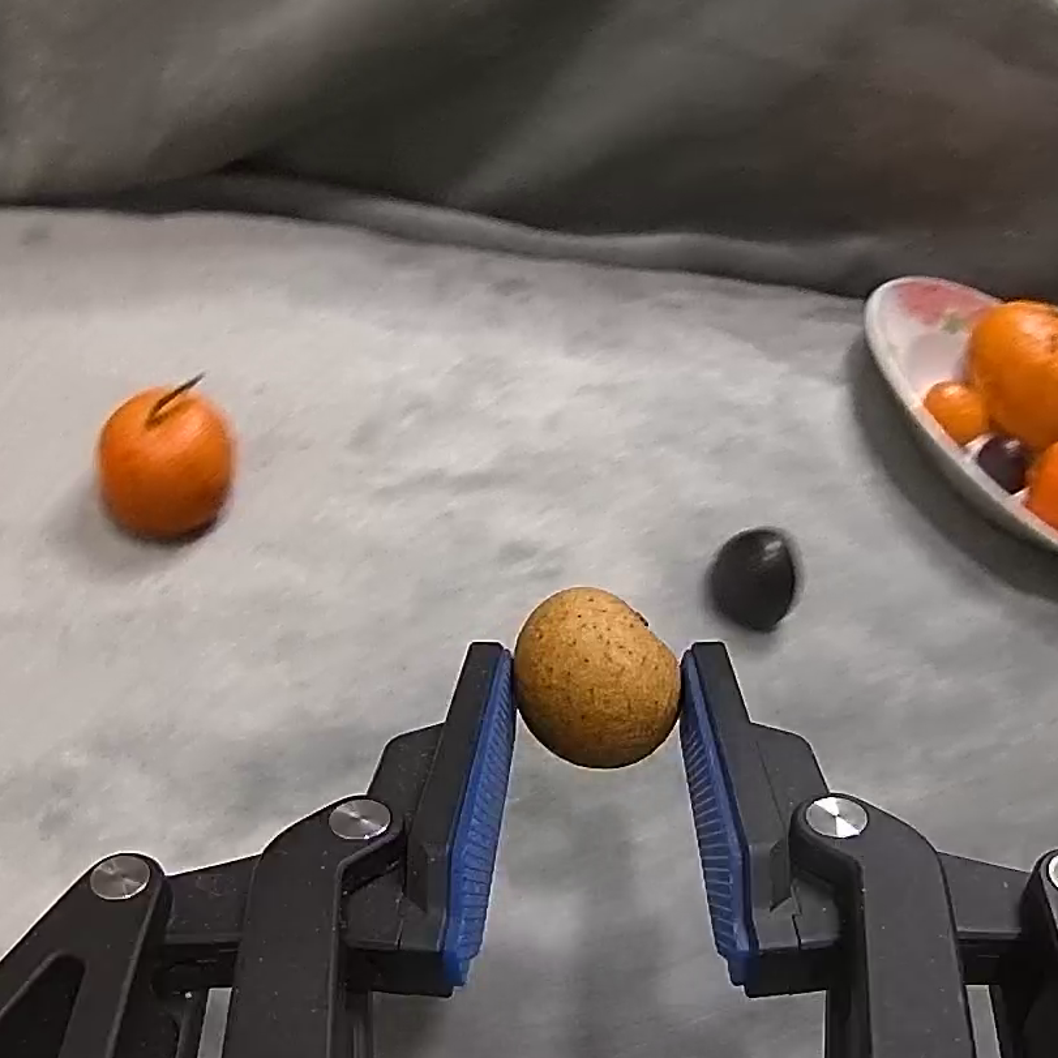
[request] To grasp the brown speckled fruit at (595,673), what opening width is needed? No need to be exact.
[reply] around 27 millimetres
